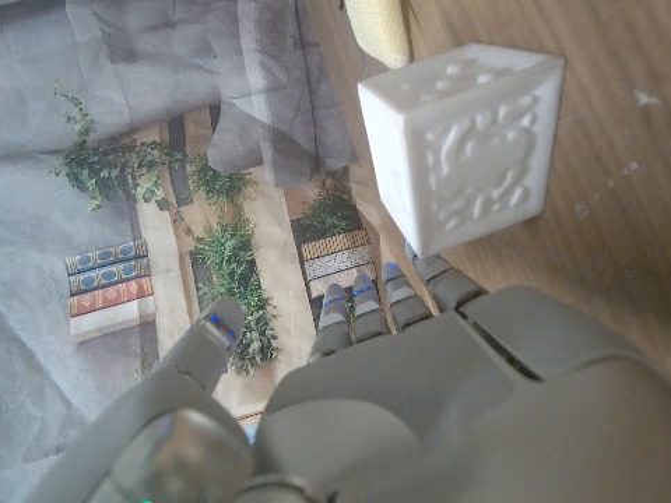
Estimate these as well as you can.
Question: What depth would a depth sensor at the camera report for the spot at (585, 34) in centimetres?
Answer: About 8.2 cm.

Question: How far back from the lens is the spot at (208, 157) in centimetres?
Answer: About 60.4 cm.

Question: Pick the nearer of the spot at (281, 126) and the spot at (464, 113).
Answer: The spot at (464, 113).

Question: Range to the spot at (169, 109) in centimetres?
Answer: About 66.9 cm.

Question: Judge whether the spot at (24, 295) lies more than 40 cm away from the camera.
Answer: Yes.

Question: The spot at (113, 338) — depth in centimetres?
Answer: About 56.5 cm.

